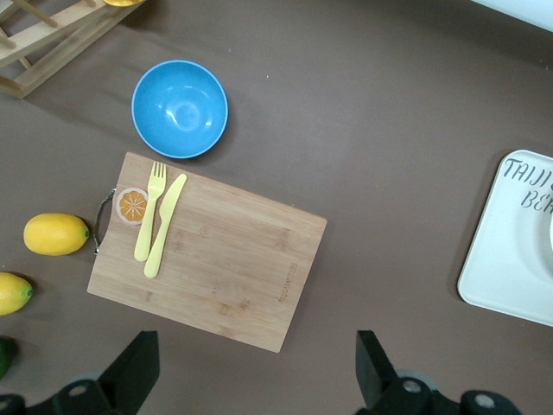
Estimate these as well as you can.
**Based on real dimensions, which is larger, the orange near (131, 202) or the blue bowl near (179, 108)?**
the blue bowl

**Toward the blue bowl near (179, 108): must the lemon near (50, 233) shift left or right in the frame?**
right

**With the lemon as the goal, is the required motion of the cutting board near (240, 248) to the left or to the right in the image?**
left

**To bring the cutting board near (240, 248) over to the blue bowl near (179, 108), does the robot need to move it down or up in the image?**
up

